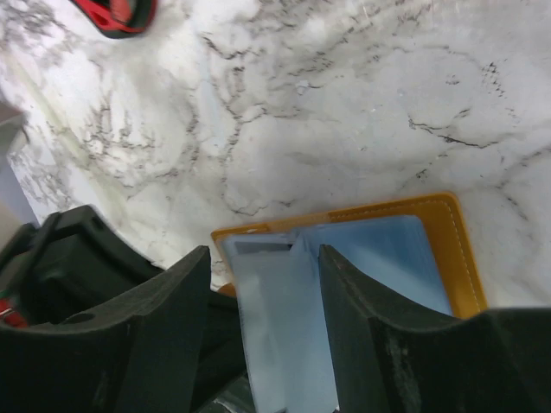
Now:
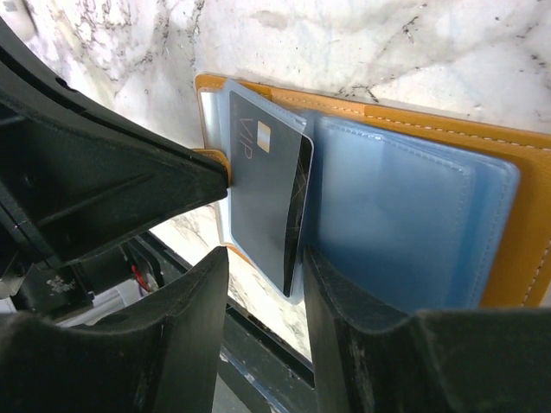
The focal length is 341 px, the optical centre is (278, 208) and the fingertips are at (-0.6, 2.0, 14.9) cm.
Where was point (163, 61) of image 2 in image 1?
[190, 177]
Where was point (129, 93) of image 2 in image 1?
[146, 198]
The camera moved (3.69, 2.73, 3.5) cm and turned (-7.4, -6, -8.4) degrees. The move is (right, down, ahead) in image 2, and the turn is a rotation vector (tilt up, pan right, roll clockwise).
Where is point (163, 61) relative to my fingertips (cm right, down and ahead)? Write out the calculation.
Match in image 1: (190, 177)
Lens distortion: small
Corrected for the turn = (190, 177) rotated by (7.4, 6, 8.4) degrees = (234, 123)
Disparity in x = 234 − 163 = 71 px
Pixels from centre = 234 − 278 = -44 px
Depth = (focal length × move right − pixels from centre × move ahead) / disparity = (341 × 3.69 − (-44) × 3.5) / 71 = (1258.29 − (-154)) / 71 = 1412.29 / 71 = 19.9 cm
Right of the camera ≈ -6.8 cm
Down from the camera ≈ -8.7 cm
Offset = (right, down, depth) − fingertips = (-6.8, -8.7, 19.9) − (-0.6, 2.0, 14.9) = (-6.2, -10.7, 5.0) cm
Between the fingers? no
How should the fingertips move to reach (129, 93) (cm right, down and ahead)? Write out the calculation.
Match in image 1: (146, 198)
Lens distortion: small
Corrected for the turn = (146, 198) rotated by (7.4, 6, 8.4) degrees = (190, 138)
Disparity in x = 190 − 129 = 61 px
Pixels from centre = 190 − 278 = -88 px
Depth = (focal length × move right − pixels from centre × move ahead) / disparity = (341 × 3.69 − (-88) × 3.5) / 61 = (1258.29 − (-308)) / 61 = 1566.29 / 61 = 25.7 cm
Right of the camera ≈ -11.4 cm
Down from the camera ≈ -8.8 cm
Offset = (right, down, depth) − fingertips = (-11.4, -8.8, 25.7) − (-0.6, 2.0, 14.9) = (-10.8, -10.8, 10.8) cm
Between the fingers? no
